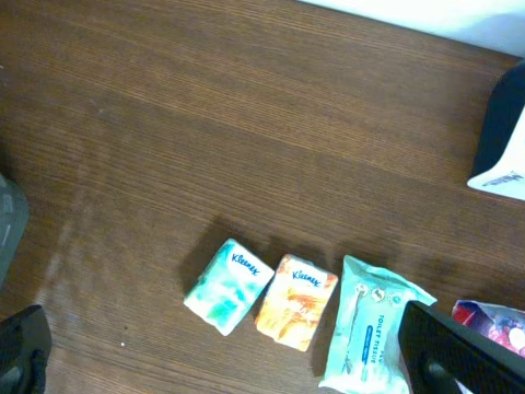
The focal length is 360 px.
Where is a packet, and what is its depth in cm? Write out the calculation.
Pixel: (303, 286)
Edge pixels: (277, 341), (312, 264)
Apparent size = √((312 - 277)² + (341 - 264)²) = 85 px
Real size ≈ 7.7 cm
Depth = focal length · real size / apparent size = 360 · 7.7 / 85 = 32.6 cm
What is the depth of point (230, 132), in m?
0.368
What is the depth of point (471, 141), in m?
0.354
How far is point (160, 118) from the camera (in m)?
0.373
